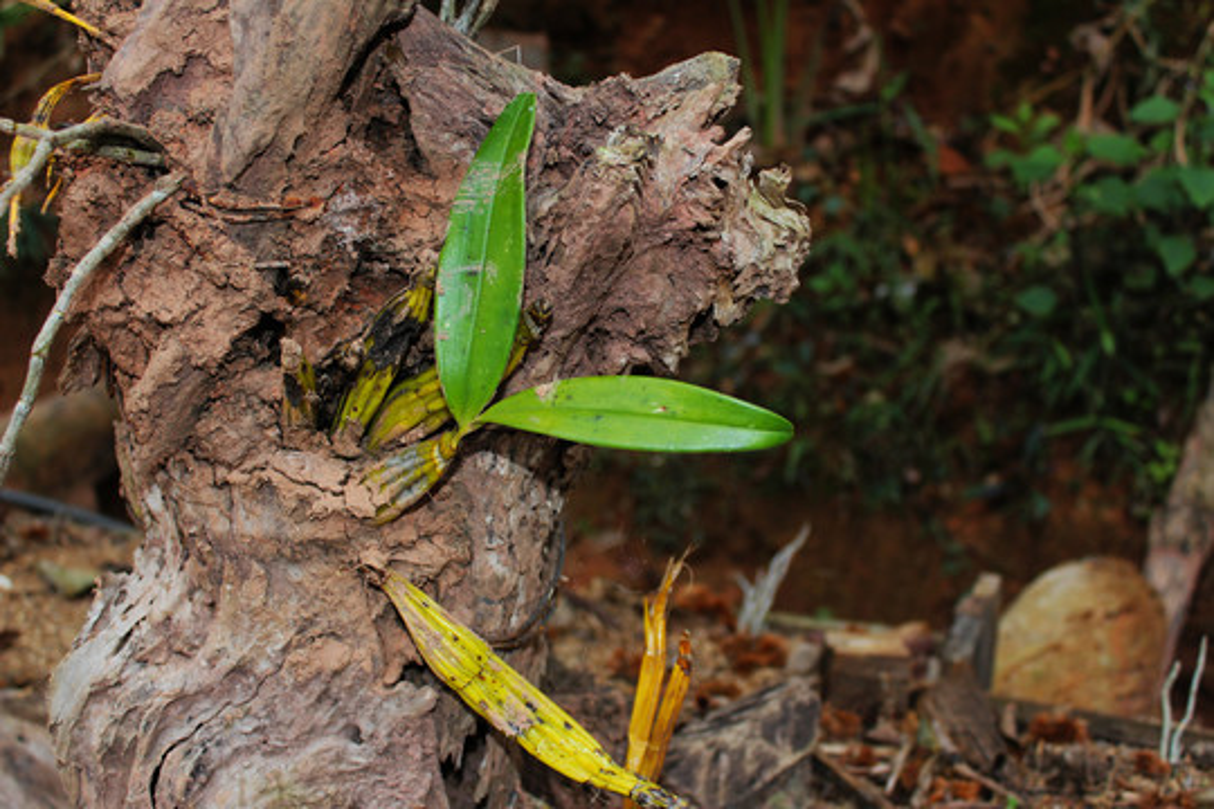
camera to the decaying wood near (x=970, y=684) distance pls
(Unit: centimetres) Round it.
119 cm.

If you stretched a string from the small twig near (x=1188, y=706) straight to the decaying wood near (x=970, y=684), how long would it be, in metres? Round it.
Roughly 0.15 m in a straight line.

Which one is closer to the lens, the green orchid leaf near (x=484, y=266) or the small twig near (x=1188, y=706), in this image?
Should be the green orchid leaf.

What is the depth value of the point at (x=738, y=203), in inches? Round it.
32 in.

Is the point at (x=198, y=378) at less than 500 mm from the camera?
no

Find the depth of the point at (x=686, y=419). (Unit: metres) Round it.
About 0.78 m.

